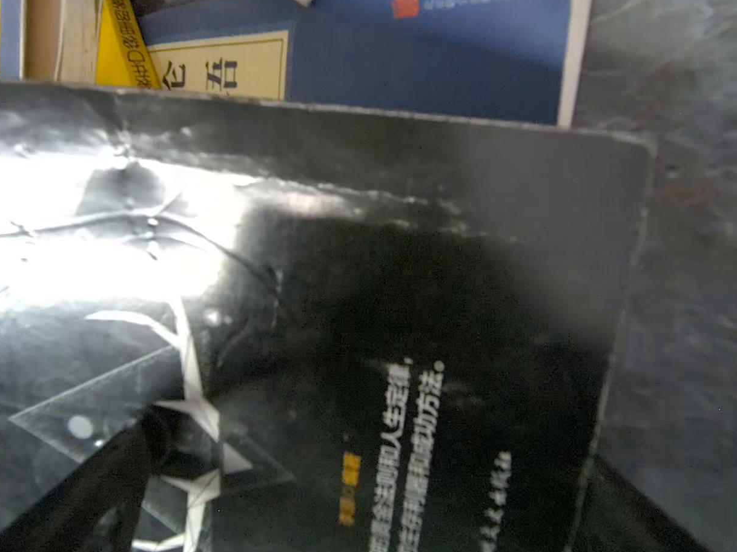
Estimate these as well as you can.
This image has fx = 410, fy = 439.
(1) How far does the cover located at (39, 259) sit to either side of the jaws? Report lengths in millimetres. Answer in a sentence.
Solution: The side-to-side move that centers the gripper on the cover located at (39, 259) is 61 millimeters left.
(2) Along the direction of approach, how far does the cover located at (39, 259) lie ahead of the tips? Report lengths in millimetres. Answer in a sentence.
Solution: Moving straight along its axis, the tool tip reaches the level of the cover located at (39, 259) after 10 millimeters.
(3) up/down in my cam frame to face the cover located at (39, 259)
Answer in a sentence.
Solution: As shown by the wrist cam, the gripper reaches the cover located at (39, 259) in aim by moving up.
